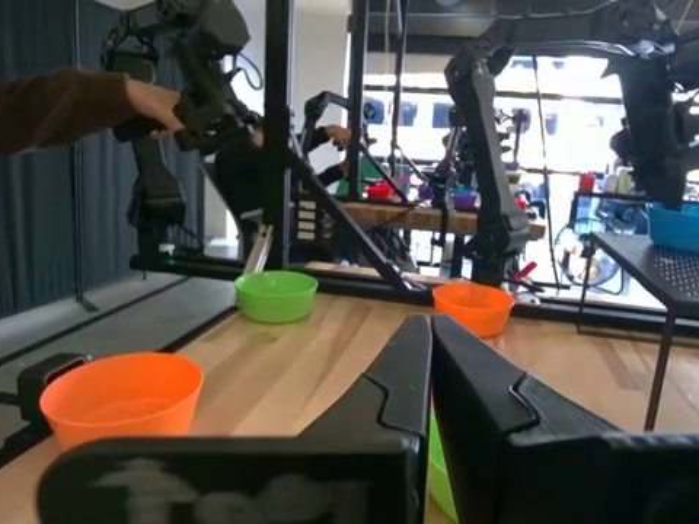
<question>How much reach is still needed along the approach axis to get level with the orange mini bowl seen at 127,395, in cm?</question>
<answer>26 centimeters</answer>
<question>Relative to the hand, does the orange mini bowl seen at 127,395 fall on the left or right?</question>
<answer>left</answer>
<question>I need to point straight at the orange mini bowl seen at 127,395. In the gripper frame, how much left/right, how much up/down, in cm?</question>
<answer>left: 25 centimeters; down: 21 centimeters</answer>
